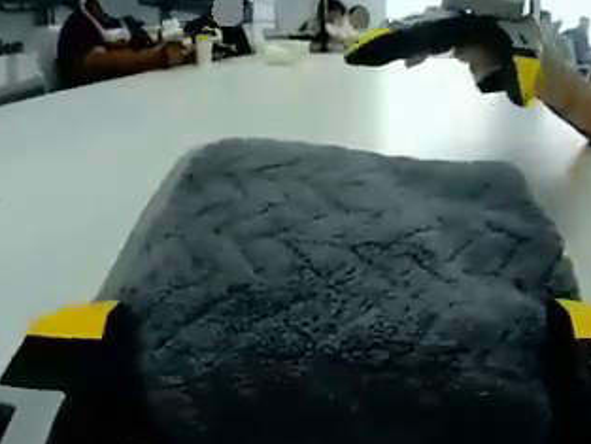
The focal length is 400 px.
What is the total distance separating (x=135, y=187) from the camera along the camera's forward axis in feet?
1.064

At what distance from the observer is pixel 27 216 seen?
0.268 metres

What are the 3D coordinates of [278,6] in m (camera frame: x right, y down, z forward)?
(-0.296, -3.058, 5.160)

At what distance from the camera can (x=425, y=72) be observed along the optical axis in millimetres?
1040

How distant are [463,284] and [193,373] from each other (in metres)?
0.076

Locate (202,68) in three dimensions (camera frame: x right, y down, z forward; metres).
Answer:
(-0.315, -0.491, 1.231)

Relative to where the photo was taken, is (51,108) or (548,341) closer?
(548,341)

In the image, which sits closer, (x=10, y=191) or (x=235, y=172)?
(x=235, y=172)

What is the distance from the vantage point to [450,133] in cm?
45.8

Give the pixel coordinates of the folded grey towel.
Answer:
(348, 286)

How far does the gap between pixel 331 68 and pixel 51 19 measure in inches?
97.15

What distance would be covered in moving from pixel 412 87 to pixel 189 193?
0.748 metres

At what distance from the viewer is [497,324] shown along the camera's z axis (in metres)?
0.094

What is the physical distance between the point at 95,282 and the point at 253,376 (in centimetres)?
15.6

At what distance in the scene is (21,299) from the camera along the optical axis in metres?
0.180

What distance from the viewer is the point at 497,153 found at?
14.91 inches

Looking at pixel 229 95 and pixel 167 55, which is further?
pixel 167 55

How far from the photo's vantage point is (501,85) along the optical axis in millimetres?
331
